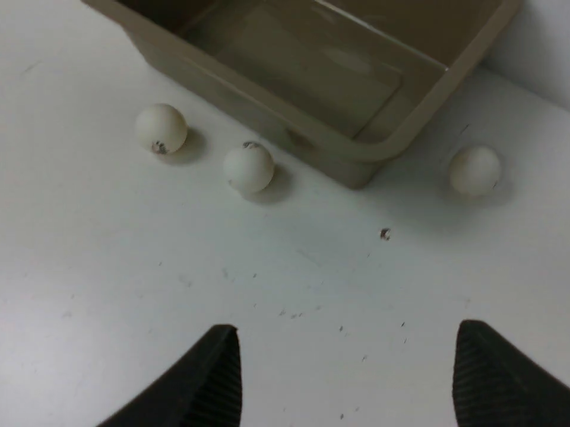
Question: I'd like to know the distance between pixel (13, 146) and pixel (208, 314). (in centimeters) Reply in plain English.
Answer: The distance from pixel (13, 146) to pixel (208, 314) is 22.6 cm.

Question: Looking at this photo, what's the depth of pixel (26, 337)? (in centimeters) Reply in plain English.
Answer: Measured from the camera, pixel (26, 337) is 38.5 cm away.

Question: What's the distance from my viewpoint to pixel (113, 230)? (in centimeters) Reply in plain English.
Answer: Pixel (113, 230) sits 42.6 cm from the camera.

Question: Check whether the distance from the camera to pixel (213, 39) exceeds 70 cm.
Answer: no

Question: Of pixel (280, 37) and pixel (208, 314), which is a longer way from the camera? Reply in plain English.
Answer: In terms of distance to the camera, between pixel (280, 37) and pixel (208, 314) the larger belongs to pixel (280, 37).

